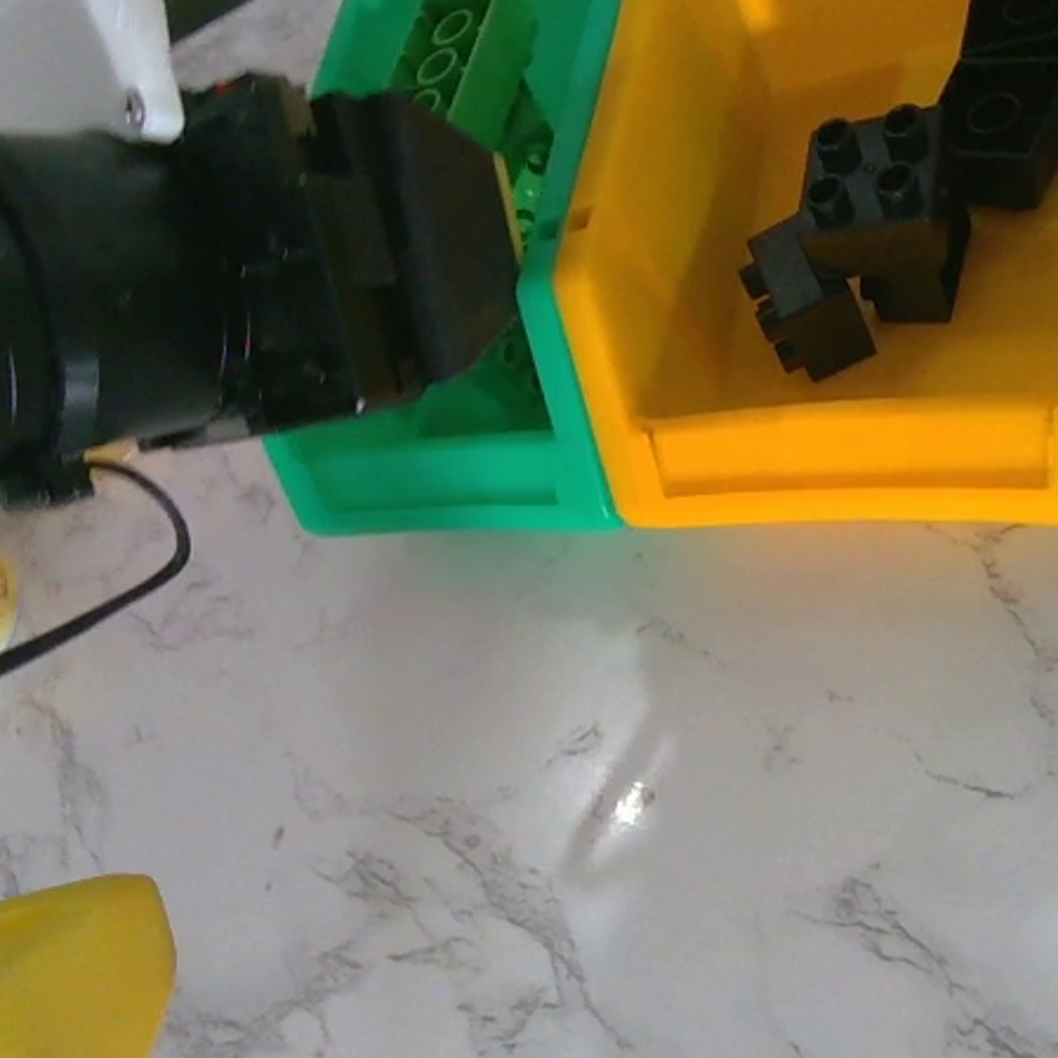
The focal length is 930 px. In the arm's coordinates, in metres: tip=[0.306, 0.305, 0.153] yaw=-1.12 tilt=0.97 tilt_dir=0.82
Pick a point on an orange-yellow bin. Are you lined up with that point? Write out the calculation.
Orange-yellow bin: at (1000, 413)
Going straight down, the gripper lands at: (919, 976)
Error right in the picture ≈ 0.041 m
Error up in the picture ≈ 0.102 m
Picture right, in the arm's axes = (cos(yaw), sin(yaw)) = (cos(-1.12), sin(-1.12)) = (0.436, -0.900)
Picture up, in the arm's axes = (-sin(yaw), cos(yaw)) = (0.900, 0.436)
Move = error right × picture right + error up × picture up = 0.041 × (0.436, -0.900) + 0.102 × (0.900, 0.436) = (0.110, 0.008) m
New position = tip + move = (0.306, 0.305) + (0.110, 0.008) = (0.416, 0.313) m
Length of the move = √(0.110² + 0.008²) = 0.110 m
Lined up (within 0.02 m)? 0.110 ≥ 0.02, so no
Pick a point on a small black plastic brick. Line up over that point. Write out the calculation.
Small black plastic brick: at (1009, 107)
Going straight down, the gripper lands at: (919, 976)
Error right in the picture ≈ 0.058 m
Error up in the picture ≈ 0.204 m
Picture right, in the arm's axes = (cos(yaw), sin(yaw)) = (cos(-1.12), sin(-1.12)) = (0.436, -0.900)
Picture up, in the arm's axes = (-sin(yaw), cos(yaw)) = (0.900, 0.436)
Move = error right × picture right + error up × picture up = 0.058 × (0.436, -0.900) + 0.204 × (0.900, 0.436) = (0.209, 0.037) m
New position = tip + move = (0.306, 0.305) + (0.209, 0.037) = (0.515, 0.342) m
Length of the move = √(0.209² + 0.037²) = 0.212 m
Lined up to begin with (within 0.02 m)? 0.212 ≥ 0.02, so no
